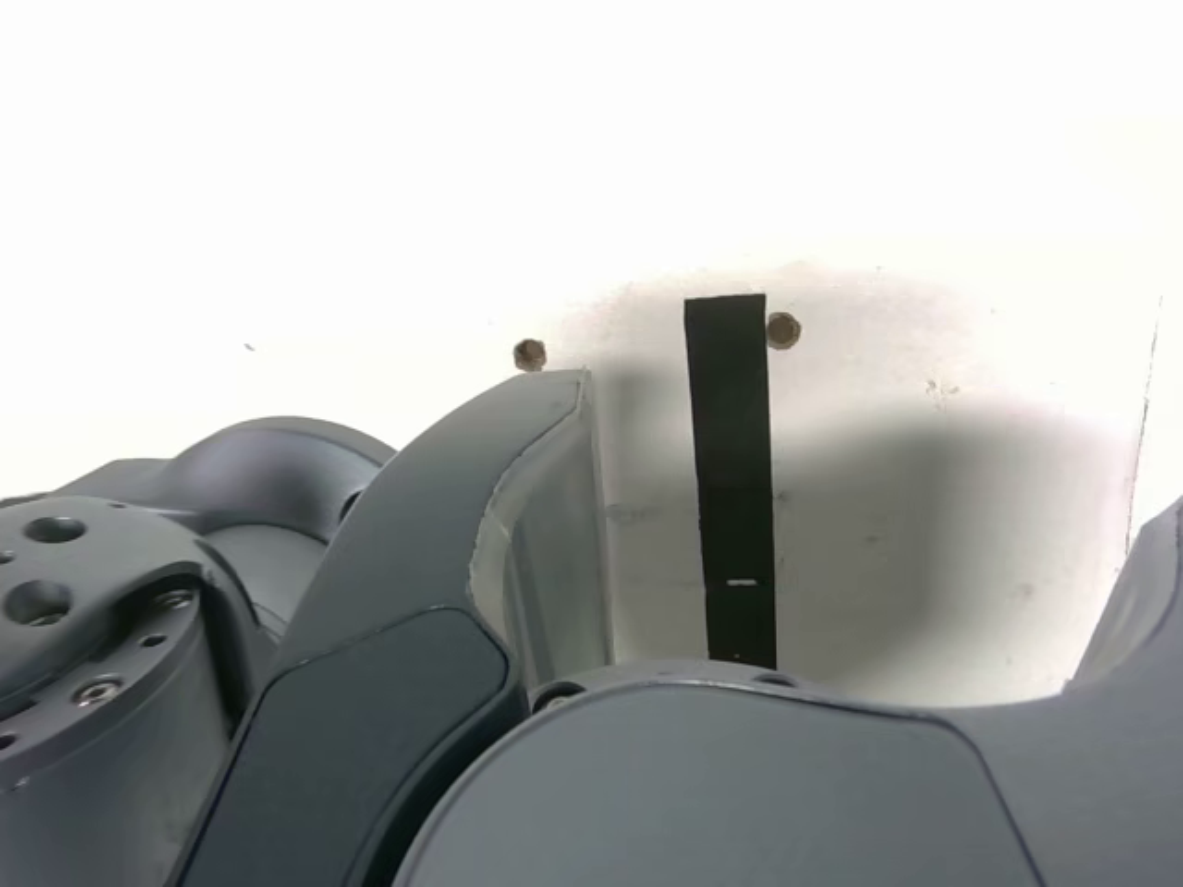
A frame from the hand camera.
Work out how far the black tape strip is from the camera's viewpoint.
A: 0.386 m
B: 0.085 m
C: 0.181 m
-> C
